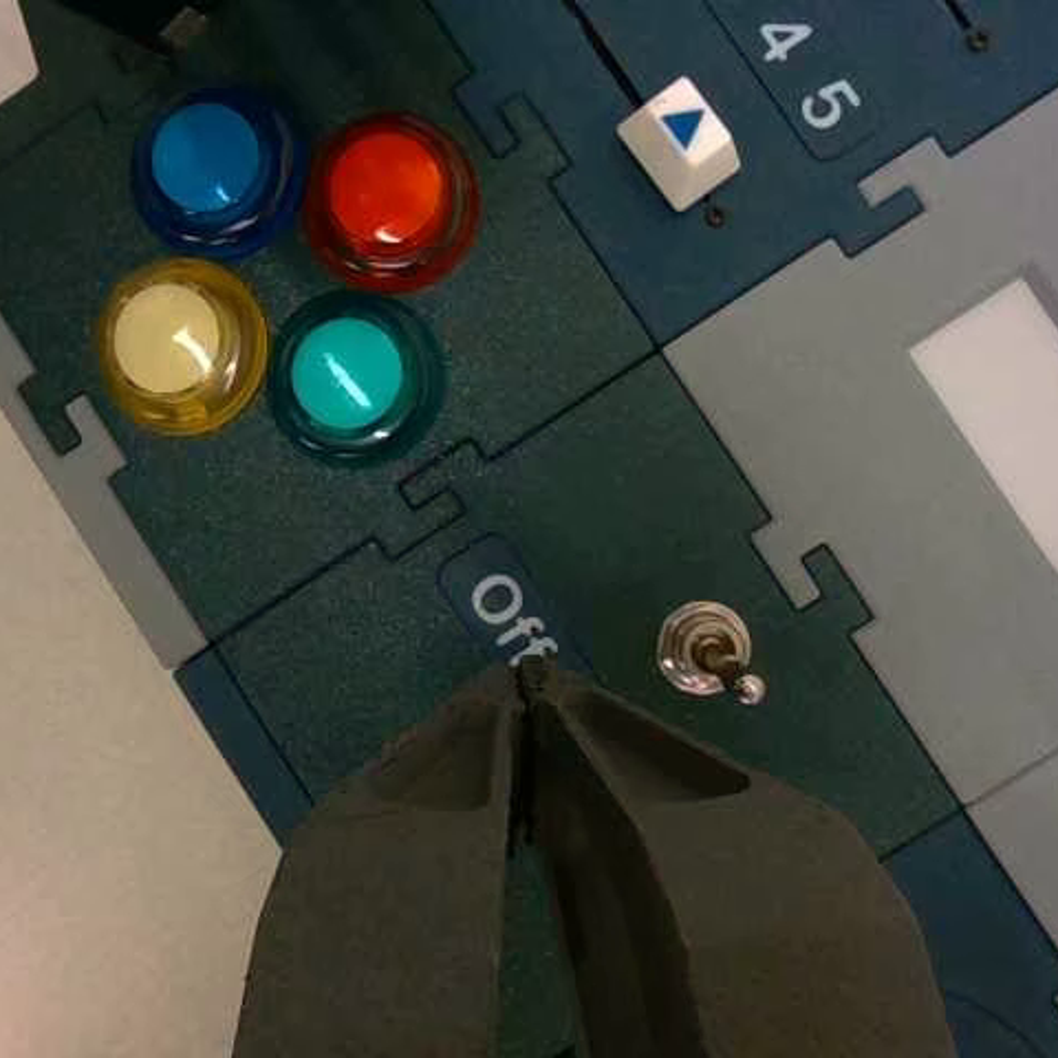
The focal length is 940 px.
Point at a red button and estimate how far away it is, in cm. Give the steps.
Pixel: (395, 199)
Edges: (376, 289), (411, 116)
Size in pixels = sqrt((411 - 376)**2 + (289 - 116)**2) = 177 px
Actual size ~ 3.1 cm
Distance = focal length * actual size / size in pixels = 940 * 3.1 / 177 = 16.5 cm
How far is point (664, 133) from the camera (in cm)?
15.5
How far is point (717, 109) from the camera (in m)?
0.17
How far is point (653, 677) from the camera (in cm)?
17.0
